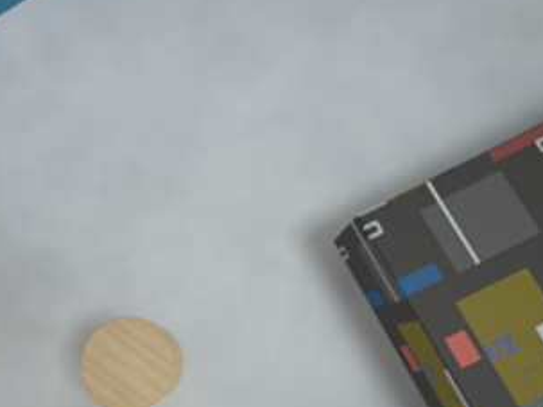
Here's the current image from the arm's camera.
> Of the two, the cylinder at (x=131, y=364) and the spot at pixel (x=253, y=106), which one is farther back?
I think the spot at pixel (x=253, y=106).
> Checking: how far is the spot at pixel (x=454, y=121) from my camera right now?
About 26.0 centimetres.
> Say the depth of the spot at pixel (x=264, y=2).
Estimated at 27.3 centimetres.
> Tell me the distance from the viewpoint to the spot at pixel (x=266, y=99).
The depth is 25.5 centimetres.
